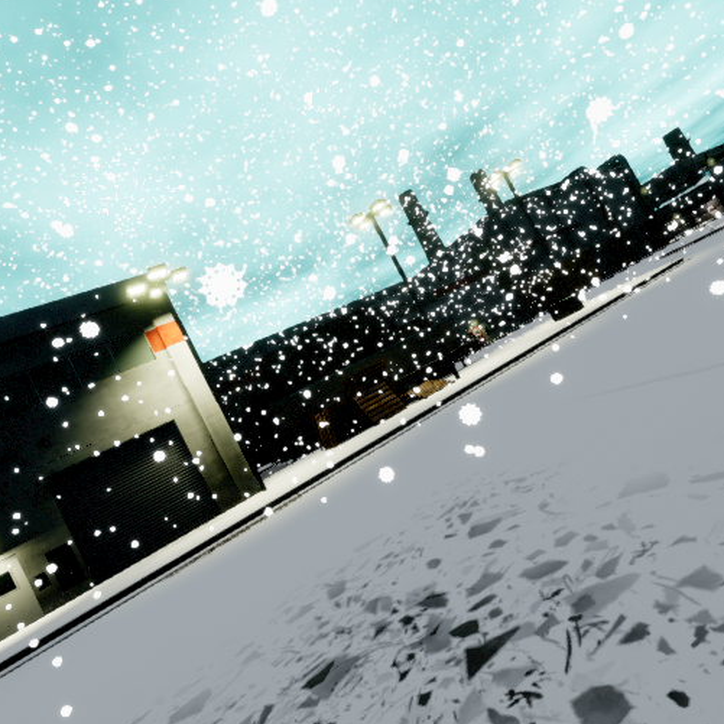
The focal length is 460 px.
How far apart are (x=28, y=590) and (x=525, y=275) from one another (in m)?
62.4

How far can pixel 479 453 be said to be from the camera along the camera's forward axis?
24.2 ft

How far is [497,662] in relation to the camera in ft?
9.55

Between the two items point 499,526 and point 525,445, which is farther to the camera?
point 525,445

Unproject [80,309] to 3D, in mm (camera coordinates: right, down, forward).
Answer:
(-11735, -2138, 19389)

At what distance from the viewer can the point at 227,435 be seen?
66.7 feet

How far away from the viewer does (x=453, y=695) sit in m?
2.82

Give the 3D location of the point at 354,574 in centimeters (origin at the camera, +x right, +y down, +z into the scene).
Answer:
(-8, 262, 564)

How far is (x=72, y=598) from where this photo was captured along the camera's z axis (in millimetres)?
16928

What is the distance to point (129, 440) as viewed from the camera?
19.0 metres

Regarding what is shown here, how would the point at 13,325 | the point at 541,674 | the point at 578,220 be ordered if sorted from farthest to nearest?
1. the point at 578,220
2. the point at 13,325
3. the point at 541,674

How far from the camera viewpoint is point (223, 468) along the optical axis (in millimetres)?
20105

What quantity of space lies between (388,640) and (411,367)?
2938 centimetres

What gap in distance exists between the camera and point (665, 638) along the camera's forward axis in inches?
96.1

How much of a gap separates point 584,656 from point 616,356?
9205 mm

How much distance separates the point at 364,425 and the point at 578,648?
21024mm

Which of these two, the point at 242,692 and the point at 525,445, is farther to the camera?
the point at 525,445

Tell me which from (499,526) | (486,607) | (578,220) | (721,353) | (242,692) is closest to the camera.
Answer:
(486,607)

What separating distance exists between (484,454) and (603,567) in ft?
15.4

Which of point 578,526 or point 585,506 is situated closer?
point 578,526

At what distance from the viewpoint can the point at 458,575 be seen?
4.24 m

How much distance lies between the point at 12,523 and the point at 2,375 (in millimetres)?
5636

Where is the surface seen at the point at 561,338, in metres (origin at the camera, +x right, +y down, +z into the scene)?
(8.69, -0.97, 20.08)
